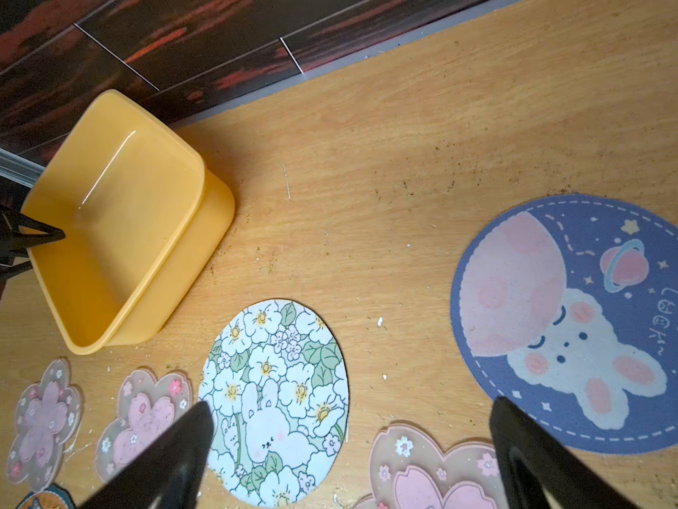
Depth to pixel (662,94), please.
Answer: 0.232 metres
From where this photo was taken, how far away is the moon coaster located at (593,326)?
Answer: 0.209 metres
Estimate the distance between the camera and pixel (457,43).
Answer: 0.319 metres
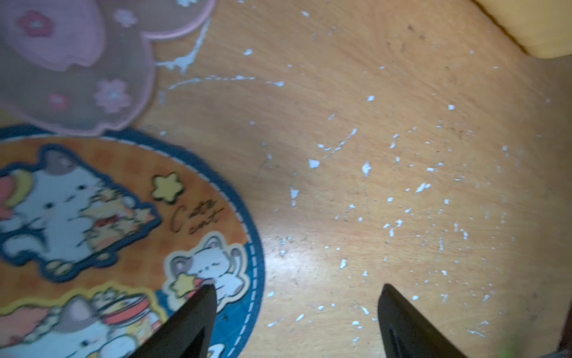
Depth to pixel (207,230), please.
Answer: 0.126 metres
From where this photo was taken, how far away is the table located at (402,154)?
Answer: 0.183 metres
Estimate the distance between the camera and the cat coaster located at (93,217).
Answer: 0.105 metres
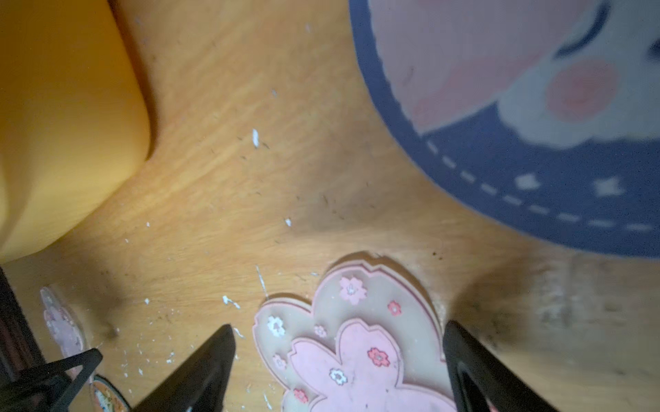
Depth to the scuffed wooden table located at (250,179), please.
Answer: 0.130 metres
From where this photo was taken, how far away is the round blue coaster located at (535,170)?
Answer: 0.075 metres
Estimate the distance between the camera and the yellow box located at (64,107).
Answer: 0.118 metres
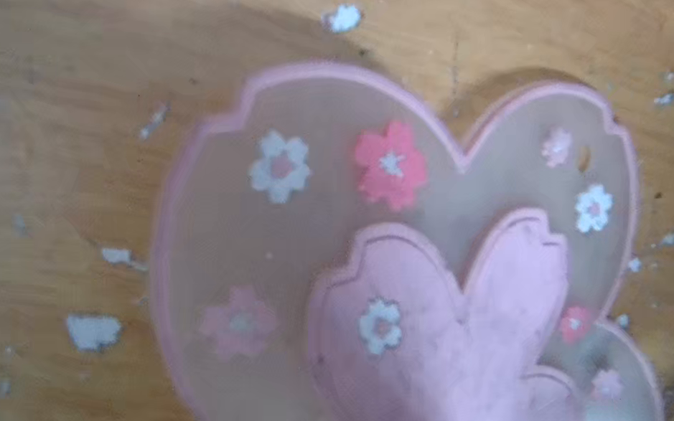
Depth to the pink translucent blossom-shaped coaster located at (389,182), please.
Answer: 0.097 metres
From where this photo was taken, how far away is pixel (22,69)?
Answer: 0.071 metres
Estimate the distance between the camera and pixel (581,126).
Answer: 0.118 metres
